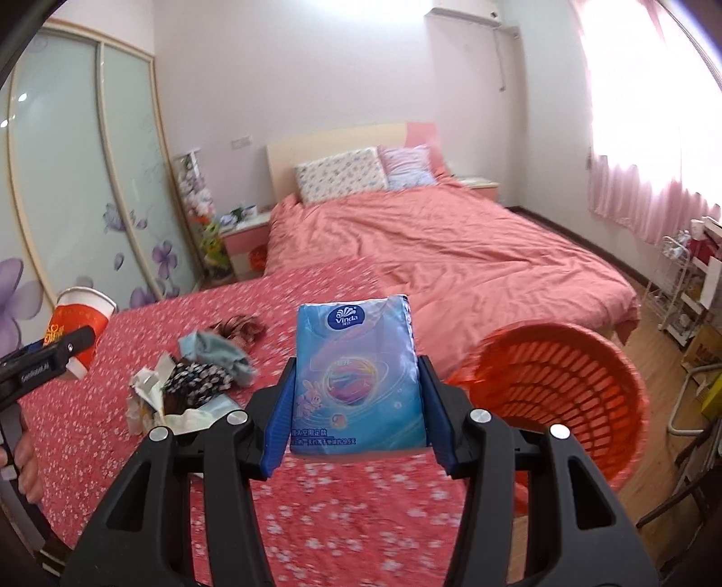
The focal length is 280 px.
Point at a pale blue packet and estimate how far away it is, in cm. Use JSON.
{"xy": [357, 402], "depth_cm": 9.5}
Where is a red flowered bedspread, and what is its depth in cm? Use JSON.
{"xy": [382, 522], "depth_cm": 17.0}
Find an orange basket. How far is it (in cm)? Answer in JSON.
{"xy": [535, 374], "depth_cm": 37.5}
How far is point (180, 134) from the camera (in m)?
1.649
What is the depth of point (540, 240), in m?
1.087
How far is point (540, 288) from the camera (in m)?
0.780
